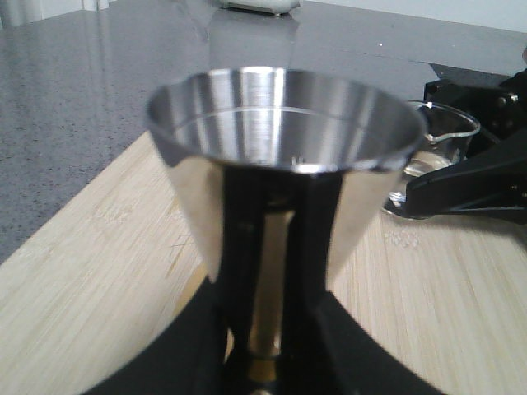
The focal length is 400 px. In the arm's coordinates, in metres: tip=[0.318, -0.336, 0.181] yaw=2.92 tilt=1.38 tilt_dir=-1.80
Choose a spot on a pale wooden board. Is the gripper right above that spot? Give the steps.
Pale wooden board: at (97, 283)
Where the gripper would land: (262, 296)
Gap right in the image ≈ -0.068 m
Gap up in the image ≈ 0.048 m
Image right, in the arm's axes = (cos(yaw), sin(yaw)) = (cos(2.92), sin(2.92)) = (-0.976, 0.220)
Image up, in the arm's axes = (-sin(yaw), cos(yaw)) = (-0.220, -0.976)
Move = gap right × image right + gap up × image up = -0.068 × (-0.976, 0.220) + 0.048 × (-0.220, -0.976) = (0.056, -0.062) m
Goal = tip + move = (0.318, -0.336) + (0.056, -0.062) = (0.374, -0.398) m
Distance to move = √(0.056² + (-0.062)²) = 0.084 m
Lined up (within 0.02 m)? 0.084 ≥ 0.02, so no
